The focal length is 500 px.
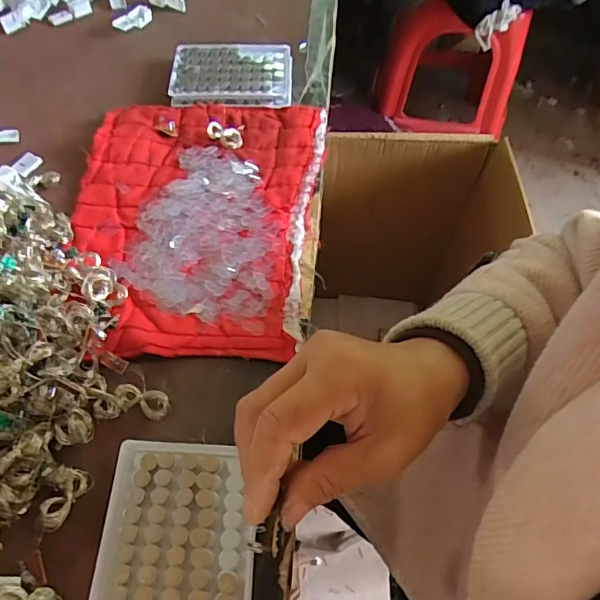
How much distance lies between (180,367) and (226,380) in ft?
0.125

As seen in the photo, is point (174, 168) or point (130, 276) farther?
point (174, 168)

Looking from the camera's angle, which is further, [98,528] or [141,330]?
[141,330]

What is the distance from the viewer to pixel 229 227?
17.71 inches

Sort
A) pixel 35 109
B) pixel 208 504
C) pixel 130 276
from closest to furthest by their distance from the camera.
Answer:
pixel 208 504 → pixel 130 276 → pixel 35 109

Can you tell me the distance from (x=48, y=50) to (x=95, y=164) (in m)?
0.247

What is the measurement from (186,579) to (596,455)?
226mm

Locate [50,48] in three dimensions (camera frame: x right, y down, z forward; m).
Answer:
(-0.312, -0.311, 0.627)

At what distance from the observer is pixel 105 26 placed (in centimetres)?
64.5

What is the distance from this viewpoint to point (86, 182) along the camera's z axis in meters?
0.479

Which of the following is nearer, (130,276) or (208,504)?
(208,504)

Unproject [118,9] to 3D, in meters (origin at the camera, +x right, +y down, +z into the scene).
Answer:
(-0.242, -0.383, 0.678)

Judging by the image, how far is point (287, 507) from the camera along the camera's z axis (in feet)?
0.726

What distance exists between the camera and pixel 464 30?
4.345 feet

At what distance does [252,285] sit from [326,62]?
1.132 ft

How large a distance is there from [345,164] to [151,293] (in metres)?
0.587

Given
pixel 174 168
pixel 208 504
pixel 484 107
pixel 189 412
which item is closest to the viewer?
pixel 208 504

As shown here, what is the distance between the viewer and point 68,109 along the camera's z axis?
0.565 meters

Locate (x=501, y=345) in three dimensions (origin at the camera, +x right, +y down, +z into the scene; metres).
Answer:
(0.111, 0.026, 0.285)

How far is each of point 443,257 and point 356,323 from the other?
0.237m

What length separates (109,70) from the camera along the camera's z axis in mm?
611

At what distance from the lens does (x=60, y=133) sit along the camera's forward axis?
0.541 metres

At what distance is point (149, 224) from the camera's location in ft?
1.472
